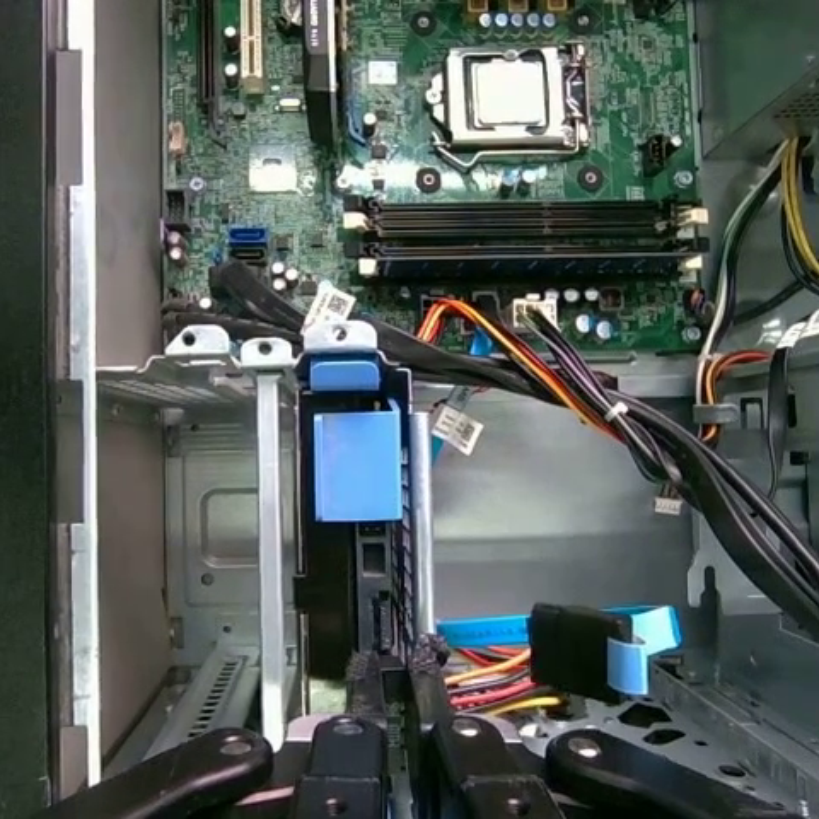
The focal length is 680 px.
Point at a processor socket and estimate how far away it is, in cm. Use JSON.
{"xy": [497, 101], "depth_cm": 30.5}
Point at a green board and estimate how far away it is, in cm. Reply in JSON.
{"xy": [637, 58], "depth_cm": 31.3}
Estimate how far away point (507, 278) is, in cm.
29.9
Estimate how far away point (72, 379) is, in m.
0.149
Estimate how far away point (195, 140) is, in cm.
30.6
